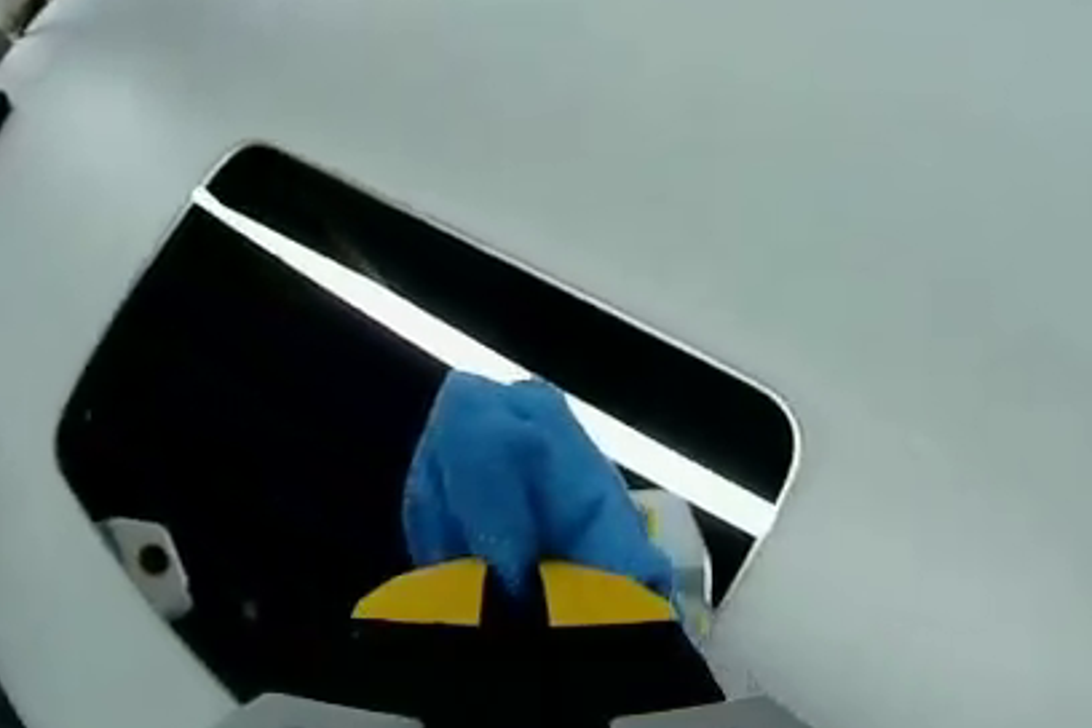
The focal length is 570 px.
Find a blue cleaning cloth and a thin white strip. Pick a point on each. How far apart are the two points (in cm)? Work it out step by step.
Blue cleaning cloth: at (512, 485), depth ≈ 11.4 cm
Thin white strip: at (440, 338), depth ≈ 15.9 cm
Gap across the image ≈ 3.4 cm
Depth gap = 15.9 − 11.4 = 4.5 cm
Distance = √(gap across the image² + depth gap²) = √(3.4² + 4.5²) = 5.6 cm
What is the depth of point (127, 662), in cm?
14.4
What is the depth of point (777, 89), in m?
0.17
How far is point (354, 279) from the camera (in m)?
0.17
